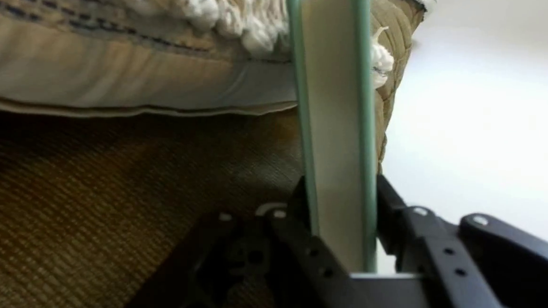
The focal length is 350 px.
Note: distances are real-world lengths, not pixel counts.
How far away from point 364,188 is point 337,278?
6.5cm

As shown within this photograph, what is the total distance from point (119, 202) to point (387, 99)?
58.1cm

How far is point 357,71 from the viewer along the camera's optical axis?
0.13 m

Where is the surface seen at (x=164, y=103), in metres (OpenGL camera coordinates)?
(-0.058, 0.027, -0.185)

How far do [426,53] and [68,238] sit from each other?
1516mm

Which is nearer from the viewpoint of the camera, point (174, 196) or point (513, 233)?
point (513, 233)

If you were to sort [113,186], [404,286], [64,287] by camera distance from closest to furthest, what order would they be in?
[404,286], [64,287], [113,186]

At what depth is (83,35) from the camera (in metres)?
0.12

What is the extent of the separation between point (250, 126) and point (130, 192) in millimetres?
121

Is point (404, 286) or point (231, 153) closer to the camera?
point (404, 286)

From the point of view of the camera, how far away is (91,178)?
18.9cm

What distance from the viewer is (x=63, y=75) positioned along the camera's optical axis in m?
0.13

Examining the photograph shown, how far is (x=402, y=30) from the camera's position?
89.1 centimetres

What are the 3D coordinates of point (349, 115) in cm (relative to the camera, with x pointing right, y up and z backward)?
(3.0, 1.5, -13.8)

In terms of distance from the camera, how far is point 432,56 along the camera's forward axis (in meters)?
1.39

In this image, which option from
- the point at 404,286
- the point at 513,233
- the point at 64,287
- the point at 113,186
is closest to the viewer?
the point at 404,286

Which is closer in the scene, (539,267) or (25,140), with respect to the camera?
(539,267)

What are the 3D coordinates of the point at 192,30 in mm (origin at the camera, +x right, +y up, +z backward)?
(-37, 56, -157)

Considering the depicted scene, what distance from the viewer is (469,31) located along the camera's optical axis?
4.713 ft

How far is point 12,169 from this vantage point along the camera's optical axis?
179 mm

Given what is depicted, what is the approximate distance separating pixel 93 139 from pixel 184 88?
71 mm

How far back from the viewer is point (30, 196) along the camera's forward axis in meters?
0.17

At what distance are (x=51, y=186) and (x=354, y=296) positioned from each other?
0.17 metres
